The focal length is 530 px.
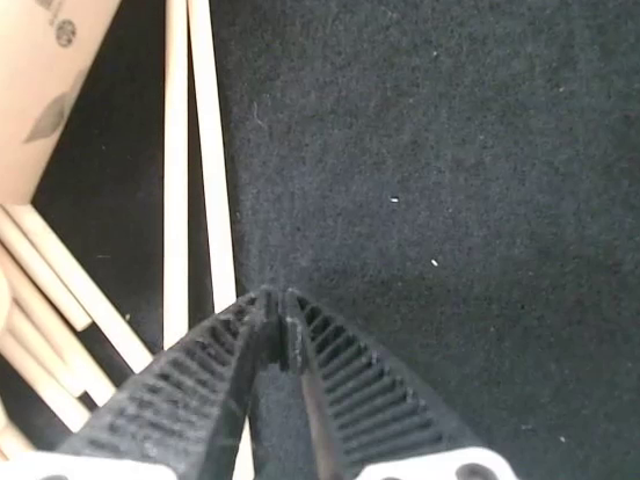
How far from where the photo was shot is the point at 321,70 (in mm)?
151

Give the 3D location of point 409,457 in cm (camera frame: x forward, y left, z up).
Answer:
(8.4, -1.4, -3.4)

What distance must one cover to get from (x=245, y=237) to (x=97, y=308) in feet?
0.152

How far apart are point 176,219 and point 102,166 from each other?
0.095 feet

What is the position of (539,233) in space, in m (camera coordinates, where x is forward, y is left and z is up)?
(0.149, -0.061, 0.002)

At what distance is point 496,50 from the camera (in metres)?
0.150

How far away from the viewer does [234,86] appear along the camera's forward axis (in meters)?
0.153

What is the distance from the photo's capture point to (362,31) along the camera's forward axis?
5.95 inches

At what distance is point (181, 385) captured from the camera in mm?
98

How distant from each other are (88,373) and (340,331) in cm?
7.7

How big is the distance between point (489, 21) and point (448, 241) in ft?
0.208

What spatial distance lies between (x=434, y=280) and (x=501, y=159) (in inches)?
1.53

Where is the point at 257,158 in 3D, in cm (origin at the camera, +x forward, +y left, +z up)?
(15.3, 1.8, 2.4)

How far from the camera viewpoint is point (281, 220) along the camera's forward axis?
0.152 metres

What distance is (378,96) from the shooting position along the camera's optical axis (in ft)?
0.494

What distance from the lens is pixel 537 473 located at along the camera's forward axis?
0.151m

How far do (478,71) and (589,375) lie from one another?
91 mm

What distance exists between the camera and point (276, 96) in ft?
0.500
